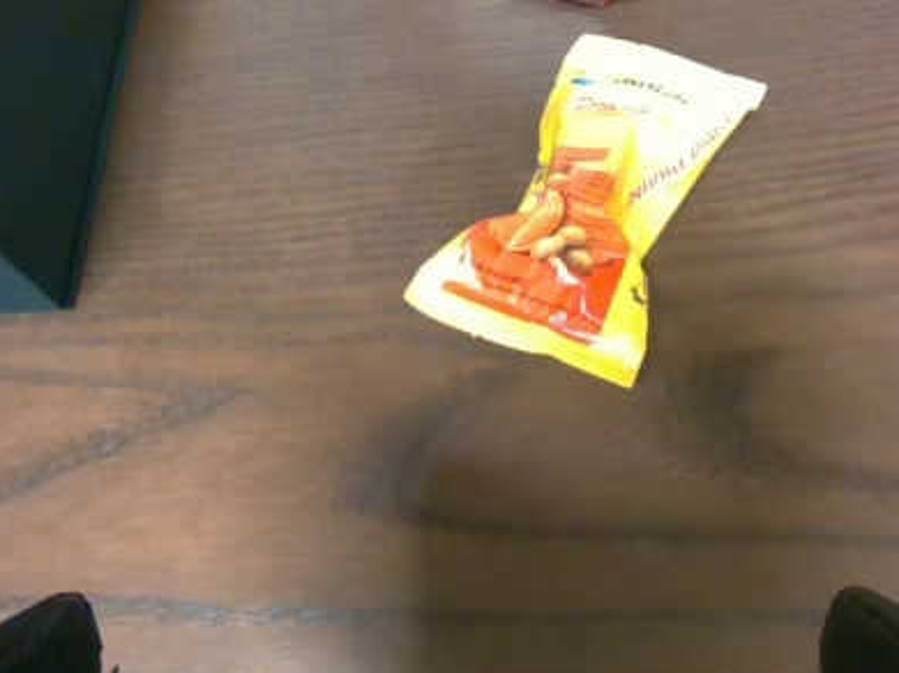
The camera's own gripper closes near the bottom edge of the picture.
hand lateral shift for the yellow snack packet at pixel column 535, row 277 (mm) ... right: 22
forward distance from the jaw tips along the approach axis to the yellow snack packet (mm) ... 118
